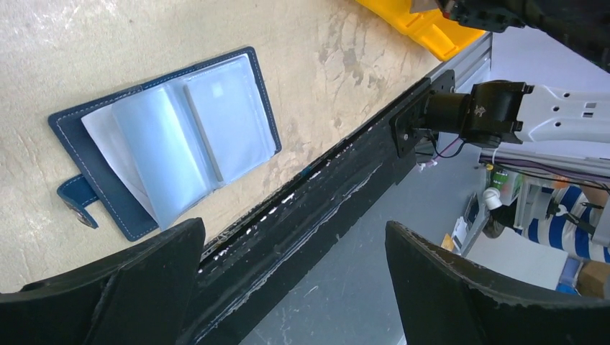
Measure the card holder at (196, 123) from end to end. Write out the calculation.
Real size ≈ 17.4 cm
Endpoints: (58, 189), (272, 114)
Size in pixels = √((272 - 58)² + (189 - 114)²) = 227 px
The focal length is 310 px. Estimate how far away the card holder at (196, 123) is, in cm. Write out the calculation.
Depth = focal length × real size / size in pixels = 310 × 17.4 / 227 = 23.8 cm
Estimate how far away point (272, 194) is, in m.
0.331
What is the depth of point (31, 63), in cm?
17.7
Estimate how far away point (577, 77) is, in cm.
58.6
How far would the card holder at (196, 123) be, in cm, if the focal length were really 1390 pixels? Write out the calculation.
Depth = focal length × real size / size in pixels = 1390 × 17.4 / 227 = 106.5 cm
